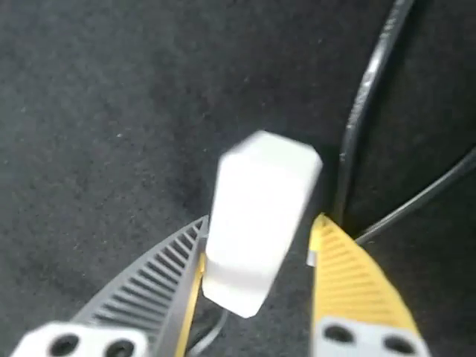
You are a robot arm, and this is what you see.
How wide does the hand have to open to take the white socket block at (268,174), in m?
0.024
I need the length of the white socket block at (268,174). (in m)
0.058
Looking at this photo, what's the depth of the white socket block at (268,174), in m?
0.085
